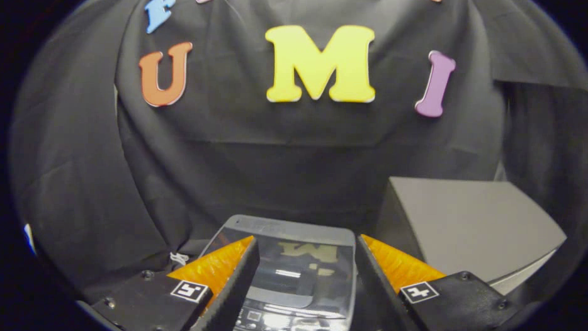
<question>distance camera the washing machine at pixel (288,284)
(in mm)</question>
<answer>The depth is 386 mm.</answer>
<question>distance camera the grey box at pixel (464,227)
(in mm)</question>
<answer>The depth is 203 mm.</answer>
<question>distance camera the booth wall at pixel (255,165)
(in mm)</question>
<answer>The depth is 785 mm.</answer>
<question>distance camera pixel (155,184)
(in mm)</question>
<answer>The depth is 885 mm.</answer>
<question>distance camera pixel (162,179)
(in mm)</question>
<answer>The depth is 885 mm.</answer>
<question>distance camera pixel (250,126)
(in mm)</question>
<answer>The depth is 711 mm.</answer>
